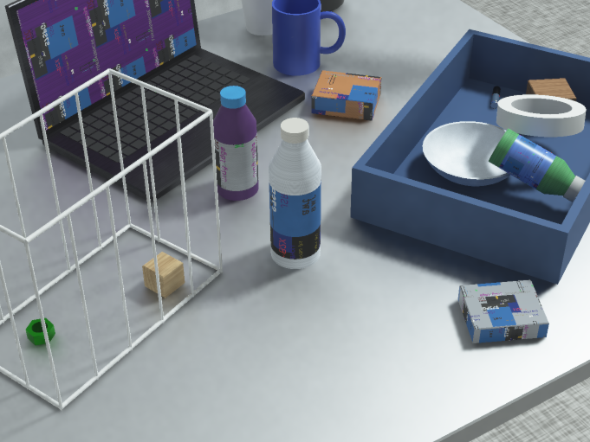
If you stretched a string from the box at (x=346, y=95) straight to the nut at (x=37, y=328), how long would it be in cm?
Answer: 55 cm
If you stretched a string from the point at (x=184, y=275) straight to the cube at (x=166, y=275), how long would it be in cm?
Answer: 3 cm
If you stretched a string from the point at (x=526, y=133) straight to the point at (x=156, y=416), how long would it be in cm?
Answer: 58 cm
